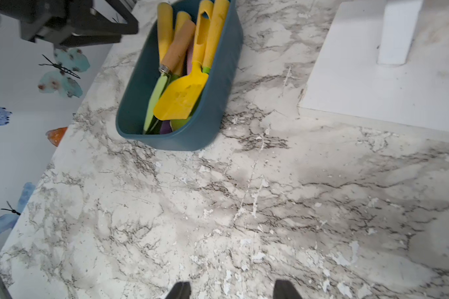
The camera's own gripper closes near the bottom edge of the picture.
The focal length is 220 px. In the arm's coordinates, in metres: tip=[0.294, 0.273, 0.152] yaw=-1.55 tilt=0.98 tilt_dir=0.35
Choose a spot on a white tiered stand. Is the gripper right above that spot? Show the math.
White tiered stand: pixel (427, 66)
Going straight down, the gripper lands at: (292, 289)
Gap right in the picture ≈ 0.154 m
Gap up in the picture ≈ 0.183 m
Picture right, in the arm's axes = (cos(yaw), sin(yaw)) = (cos(-1.55), sin(-1.55)) = (0.021, -1.000)
Picture up, in the arm's axes = (-sin(yaw), cos(yaw)) = (1.000, 0.021)
Move = gap right × picture right + gap up × picture up = 0.154 × (0.021, -1.000) + 0.183 × (1.000, 0.021) = (0.186, -0.150) m
Goal = tip + move = (0.294, 0.273) + (0.186, -0.150) = (0.480, 0.123) m
Distance to move = √(0.186² + (-0.150)²) = 0.239 m
Lined up (within 0.02 m)? 0.239 ≥ 0.02, so no
